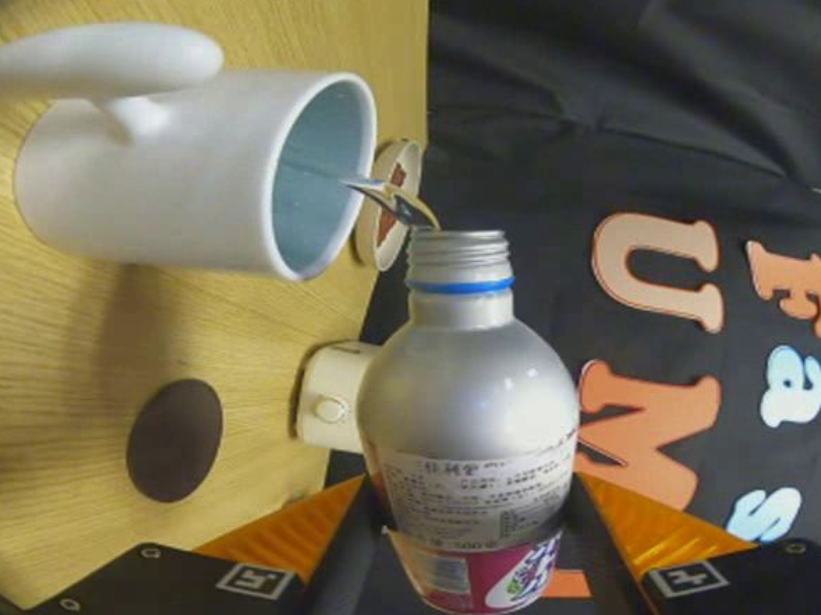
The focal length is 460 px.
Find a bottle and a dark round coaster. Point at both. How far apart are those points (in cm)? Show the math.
Bottle: pixel (464, 398), depth ≈ 10.5 cm
Dark round coaster: pixel (173, 444), depth ≈ 23.5 cm
Gap across the image ≈ 19.4 cm
Depth gap = 23.5 - 10.5 = 13.0 cm
Total distance = sqrt(gap across the image^2 + depth gap^2) = sqrt(19.4^2 + 13.0^2) = 23.4 cm
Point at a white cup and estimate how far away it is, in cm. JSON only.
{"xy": [179, 161], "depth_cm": 9.8}
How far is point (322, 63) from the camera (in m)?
0.29
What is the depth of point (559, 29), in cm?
63.6
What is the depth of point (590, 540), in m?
0.11
